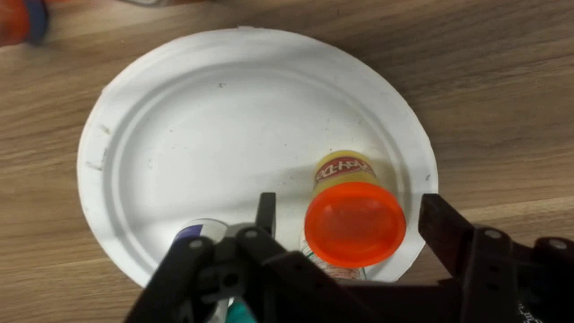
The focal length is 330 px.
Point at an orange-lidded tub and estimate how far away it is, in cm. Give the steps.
Position in the image: (354, 220)
Opposite edges: (311, 201), (406, 224)
Span in the image = sqrt((406 - 311)^2 + (224 - 201)^2) = 98 px
Actual span: about 4.8 cm
Distance from the camera = focal length * actual span / span in the image = 330 * 4.8 / 98 = 16.2 cm
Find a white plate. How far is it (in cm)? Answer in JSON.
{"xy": [224, 120], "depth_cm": 19.5}
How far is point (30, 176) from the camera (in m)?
0.219
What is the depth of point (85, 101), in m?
0.193
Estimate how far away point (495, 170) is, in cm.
21.0
